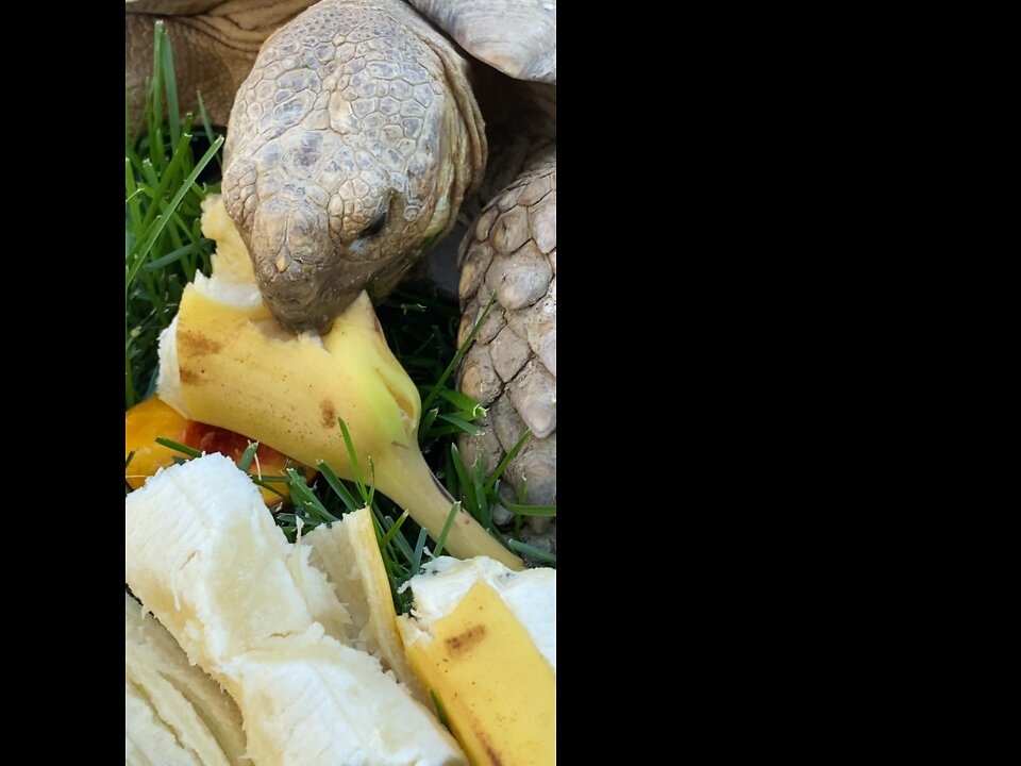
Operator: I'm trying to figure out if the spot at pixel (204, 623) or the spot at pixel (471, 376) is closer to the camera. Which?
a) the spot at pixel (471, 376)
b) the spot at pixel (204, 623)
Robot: b) the spot at pixel (204, 623)
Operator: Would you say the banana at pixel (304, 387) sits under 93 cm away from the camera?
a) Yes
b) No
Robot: a) Yes
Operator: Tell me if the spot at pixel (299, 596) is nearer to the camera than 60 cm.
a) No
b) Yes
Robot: b) Yes
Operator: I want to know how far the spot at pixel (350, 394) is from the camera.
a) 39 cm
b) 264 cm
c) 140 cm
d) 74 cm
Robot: a) 39 cm
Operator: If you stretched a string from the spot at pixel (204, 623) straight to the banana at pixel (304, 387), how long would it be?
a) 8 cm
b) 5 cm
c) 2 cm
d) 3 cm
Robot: a) 8 cm
